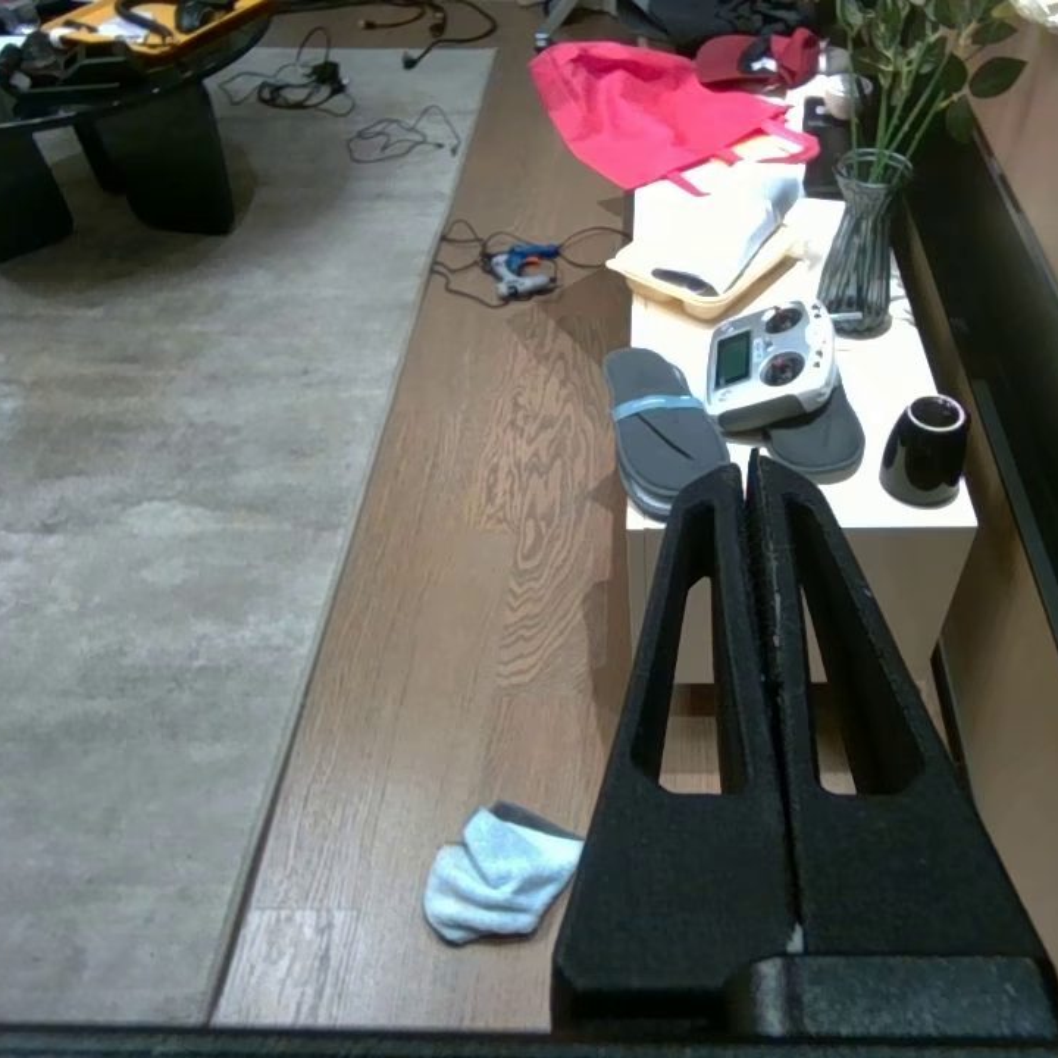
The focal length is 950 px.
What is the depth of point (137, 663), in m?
1.357
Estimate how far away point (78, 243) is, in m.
2.108
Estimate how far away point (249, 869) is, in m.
1.151
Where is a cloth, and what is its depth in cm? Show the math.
Location: (498, 872)
Opposite edges: (465, 944), (532, 813)
Size in the image = sqrt((532 - 465)^2 + (944 - 813)^2) = 147 px
Actual size ≈ 17.0 cm
Depth = focal length * actual size / size in the image = 950 * 17.0 / 147 = 109.9 cm
